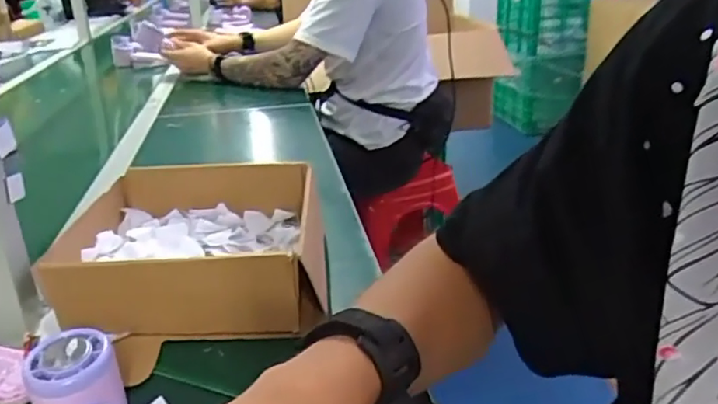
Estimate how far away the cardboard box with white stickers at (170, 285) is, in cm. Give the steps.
Endpoints: (35, 274), (328, 276)
Actual size ≈ 27.5 cm
Apparent size = √((328 − 35)² + (276 − 274)²) = 293 px
Focal length ≈ 590 px
Distance from the camera = focal length × actual size ÷ apparent size = 590 × 27.5 ÷ 293 = 55.4 cm
